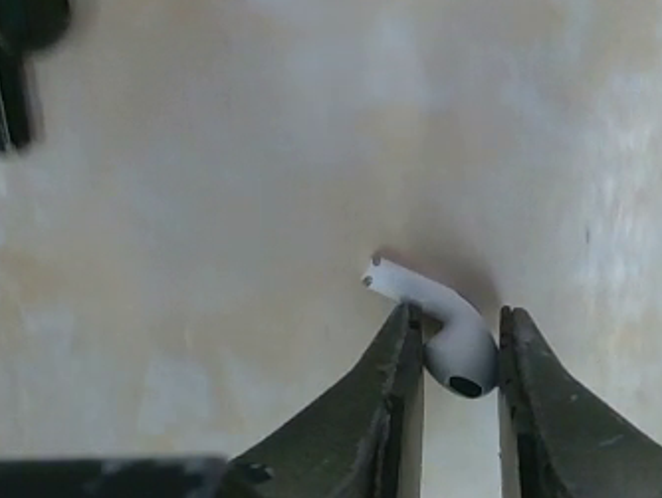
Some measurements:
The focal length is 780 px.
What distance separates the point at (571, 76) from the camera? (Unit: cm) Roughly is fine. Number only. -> 14
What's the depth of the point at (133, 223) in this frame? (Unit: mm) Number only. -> 146
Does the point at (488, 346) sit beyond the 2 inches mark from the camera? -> yes
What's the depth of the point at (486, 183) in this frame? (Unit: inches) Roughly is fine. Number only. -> 6
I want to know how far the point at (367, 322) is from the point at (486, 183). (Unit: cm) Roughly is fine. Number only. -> 4
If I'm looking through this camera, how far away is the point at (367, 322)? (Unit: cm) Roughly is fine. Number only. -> 15
